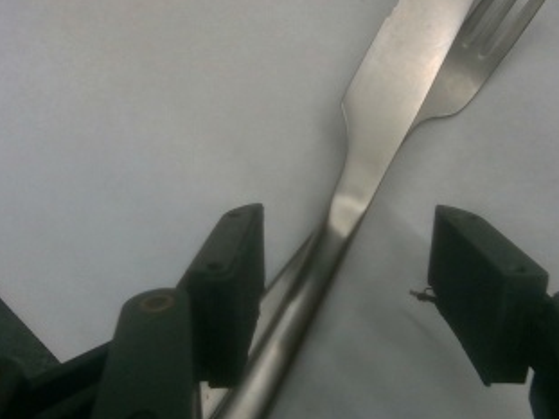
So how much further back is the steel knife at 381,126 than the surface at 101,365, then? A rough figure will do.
0.06 m.
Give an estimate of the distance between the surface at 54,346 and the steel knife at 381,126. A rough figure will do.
0.13 m.
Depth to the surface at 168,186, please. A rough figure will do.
0.13 m.
